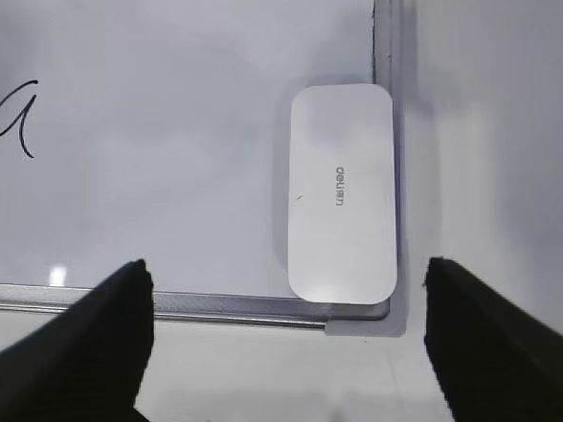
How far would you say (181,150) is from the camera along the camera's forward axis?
32.6 centimetres

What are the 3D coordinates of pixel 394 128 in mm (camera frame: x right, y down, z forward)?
(74, -54, 305)

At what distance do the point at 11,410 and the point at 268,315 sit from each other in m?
0.24

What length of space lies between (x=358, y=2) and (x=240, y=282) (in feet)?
0.68

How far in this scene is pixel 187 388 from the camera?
0.31 m

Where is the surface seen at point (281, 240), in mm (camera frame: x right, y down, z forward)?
(0, 19, 307)

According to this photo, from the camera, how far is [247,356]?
0.996 ft

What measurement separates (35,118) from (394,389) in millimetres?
307

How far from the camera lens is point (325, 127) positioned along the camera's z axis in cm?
29.2

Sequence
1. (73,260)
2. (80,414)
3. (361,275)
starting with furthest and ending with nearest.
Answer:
(73,260) → (361,275) → (80,414)

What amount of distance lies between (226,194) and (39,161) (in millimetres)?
139

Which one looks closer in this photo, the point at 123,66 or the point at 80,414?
the point at 80,414

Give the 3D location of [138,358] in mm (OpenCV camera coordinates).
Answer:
(-33, 34, 112)

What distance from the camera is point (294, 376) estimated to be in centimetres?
29.8

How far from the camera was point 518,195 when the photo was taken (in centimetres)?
29.2

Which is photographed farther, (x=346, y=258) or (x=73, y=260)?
(x=73, y=260)

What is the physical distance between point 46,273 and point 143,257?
2.67 inches

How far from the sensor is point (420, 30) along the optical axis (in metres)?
0.32

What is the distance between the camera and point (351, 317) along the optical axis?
0.28 m

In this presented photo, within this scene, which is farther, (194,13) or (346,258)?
(194,13)

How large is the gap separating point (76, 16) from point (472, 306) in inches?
14.25

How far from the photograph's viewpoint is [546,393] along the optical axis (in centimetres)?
6.9

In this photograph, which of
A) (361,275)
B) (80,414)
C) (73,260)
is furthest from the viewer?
(73,260)
